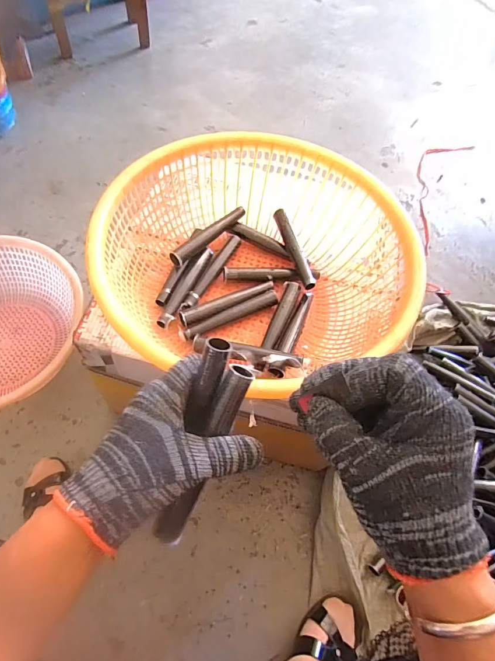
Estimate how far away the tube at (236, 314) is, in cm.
53.8
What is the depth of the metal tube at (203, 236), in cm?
56.7
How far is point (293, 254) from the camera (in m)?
0.56
